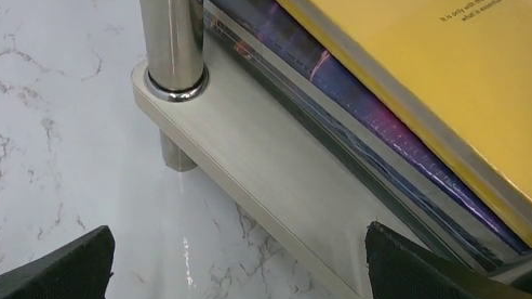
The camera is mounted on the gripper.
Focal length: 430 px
Is the yellow book at (454, 17) positioned to the left or right of the gripper in this frame?
a: left b: right
b

How far ahead, along the approach direction, is the yellow book at (454, 17) from the gripper fingers?
a: 2.0 cm b: 6.9 cm c: 3.7 cm d: 12.8 cm
b

